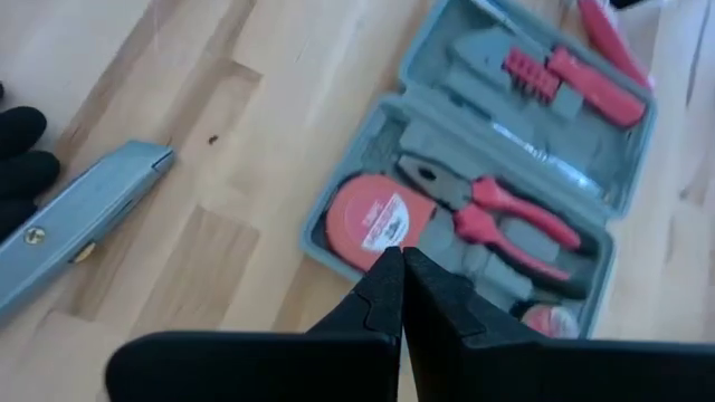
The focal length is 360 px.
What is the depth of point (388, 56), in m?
0.279
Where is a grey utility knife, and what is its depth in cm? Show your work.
Location: (77, 212)
Endpoints: (53, 199), (93, 245)
Span in pixels = sqrt((93 - 53)**2 + (245 - 199)**2) = 61 px
Actual span ~ 3.2 cm
Depth = focal length * actual span / span in pixels = 360 * 3.2 / 61 = 18.9 cm
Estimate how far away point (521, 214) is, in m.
0.249
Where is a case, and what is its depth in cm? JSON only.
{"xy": [626, 145], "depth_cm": 29.2}
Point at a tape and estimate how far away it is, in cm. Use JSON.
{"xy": [374, 218], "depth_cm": 22.2}
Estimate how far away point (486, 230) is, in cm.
23.1
